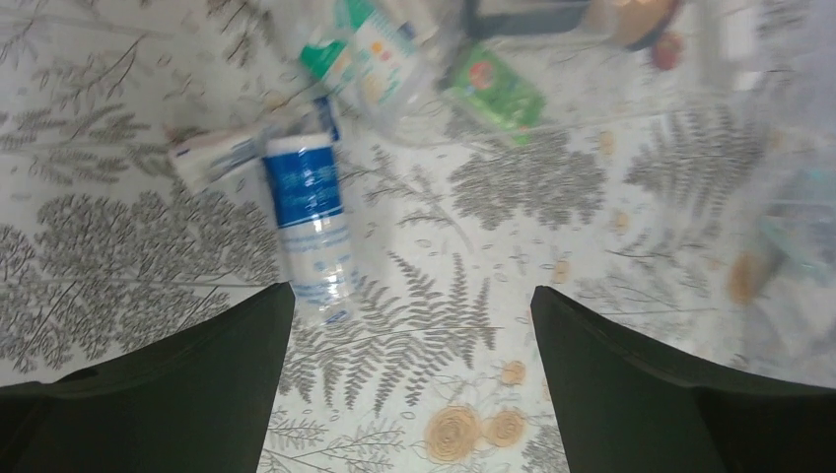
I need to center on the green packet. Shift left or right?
Right

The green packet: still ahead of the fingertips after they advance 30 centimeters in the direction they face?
No

